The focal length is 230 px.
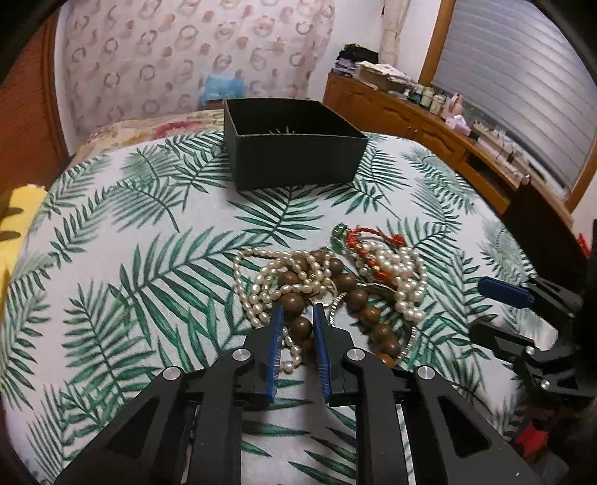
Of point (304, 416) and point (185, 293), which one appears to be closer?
point (304, 416)

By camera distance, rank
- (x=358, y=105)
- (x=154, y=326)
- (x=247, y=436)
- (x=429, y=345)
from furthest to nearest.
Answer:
(x=358, y=105)
(x=429, y=345)
(x=154, y=326)
(x=247, y=436)

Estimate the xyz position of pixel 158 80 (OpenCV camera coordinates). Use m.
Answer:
(-1.111, -1.376, 1.169)

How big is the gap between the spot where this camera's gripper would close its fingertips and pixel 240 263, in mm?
54

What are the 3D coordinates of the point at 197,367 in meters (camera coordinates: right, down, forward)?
(-0.056, 0.063, 0.107)

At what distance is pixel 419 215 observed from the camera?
232mm

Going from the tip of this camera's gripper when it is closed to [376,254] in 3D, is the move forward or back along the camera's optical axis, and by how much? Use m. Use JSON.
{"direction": "forward", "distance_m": 0.030}

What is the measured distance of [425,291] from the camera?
0.547 ft

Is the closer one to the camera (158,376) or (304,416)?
(158,376)

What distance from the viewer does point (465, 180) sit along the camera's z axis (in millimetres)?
1003

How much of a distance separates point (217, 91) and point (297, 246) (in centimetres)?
194.0

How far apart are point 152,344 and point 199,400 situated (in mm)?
69

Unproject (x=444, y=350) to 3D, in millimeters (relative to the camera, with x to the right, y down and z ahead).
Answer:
(109, 72, 135)

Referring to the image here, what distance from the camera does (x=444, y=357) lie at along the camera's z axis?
0.429 feet

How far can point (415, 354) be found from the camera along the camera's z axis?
0.131 m

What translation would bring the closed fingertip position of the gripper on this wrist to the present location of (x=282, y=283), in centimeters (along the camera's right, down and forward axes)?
(-1.0, -1.6, 1.2)

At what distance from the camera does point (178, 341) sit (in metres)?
0.114

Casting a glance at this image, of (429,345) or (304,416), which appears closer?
(304,416)

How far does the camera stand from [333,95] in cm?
175.2

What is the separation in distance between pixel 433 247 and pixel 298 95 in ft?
7.059

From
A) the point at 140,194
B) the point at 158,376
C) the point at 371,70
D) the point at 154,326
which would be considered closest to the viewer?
the point at 158,376

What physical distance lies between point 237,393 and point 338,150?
20.5 cm

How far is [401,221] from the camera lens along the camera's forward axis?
0.217m

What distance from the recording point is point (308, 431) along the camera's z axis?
9.5 centimetres

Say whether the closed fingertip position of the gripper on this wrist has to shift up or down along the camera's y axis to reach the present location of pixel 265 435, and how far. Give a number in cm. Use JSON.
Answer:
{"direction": "down", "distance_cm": 5.9}

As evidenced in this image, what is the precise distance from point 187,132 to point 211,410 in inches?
44.48

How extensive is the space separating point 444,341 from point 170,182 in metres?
0.283
